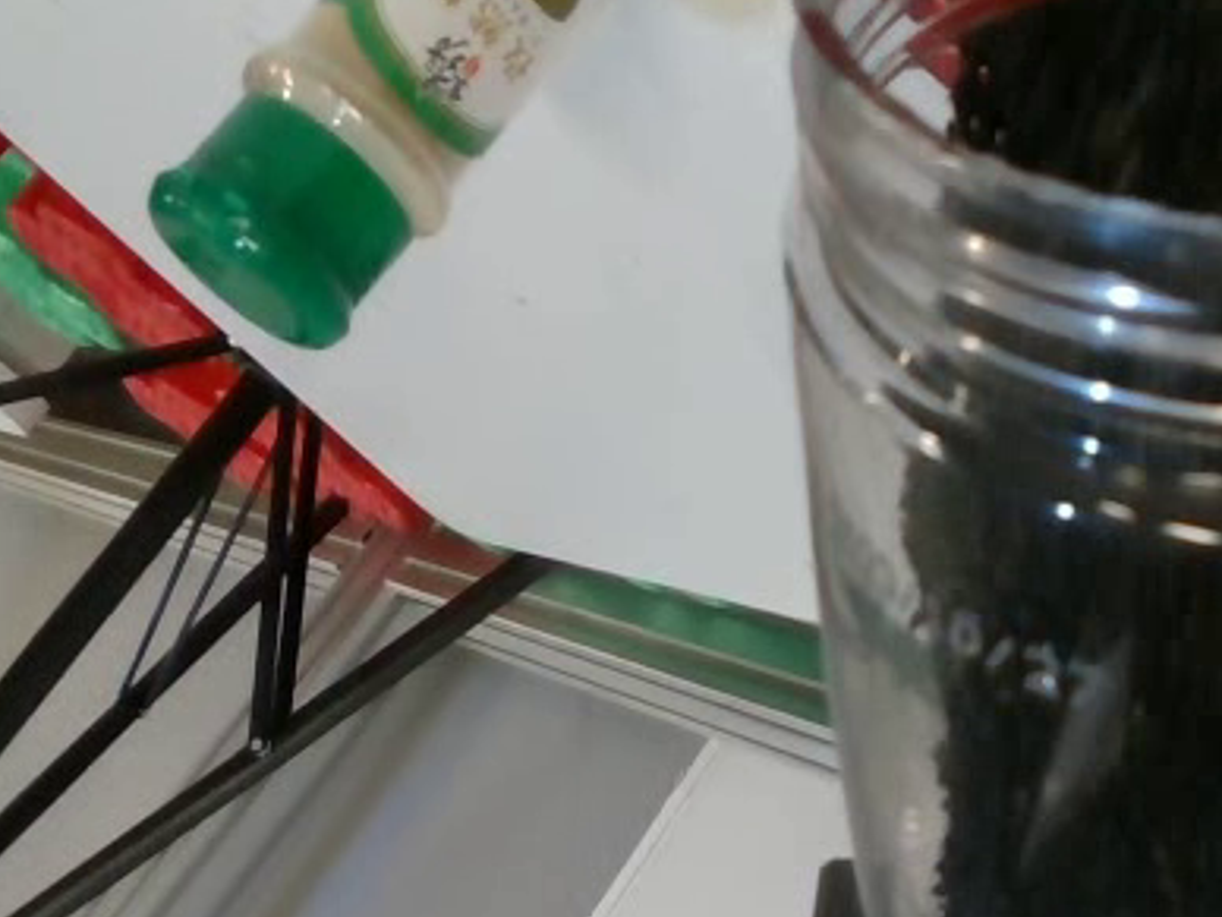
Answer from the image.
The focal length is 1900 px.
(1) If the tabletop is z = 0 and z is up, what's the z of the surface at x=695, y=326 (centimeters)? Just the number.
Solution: 0.0
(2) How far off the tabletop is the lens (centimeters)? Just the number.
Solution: 17.7
